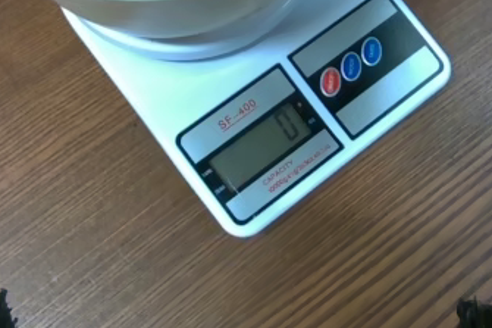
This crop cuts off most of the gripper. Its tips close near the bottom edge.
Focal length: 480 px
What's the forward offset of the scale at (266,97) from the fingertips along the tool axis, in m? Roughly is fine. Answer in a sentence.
Moving straight along its axis, the tool tip reaches the level of the scale at (266,97) after 0.16 m.
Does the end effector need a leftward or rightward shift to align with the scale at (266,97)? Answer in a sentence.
Horizontally, the scale at (266,97) is offset from the gripper to the right.
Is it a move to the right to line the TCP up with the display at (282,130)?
yes
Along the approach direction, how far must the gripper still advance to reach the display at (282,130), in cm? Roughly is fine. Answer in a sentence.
The approach-axis offset between the TCP and the display at (282,130) is 15 cm.
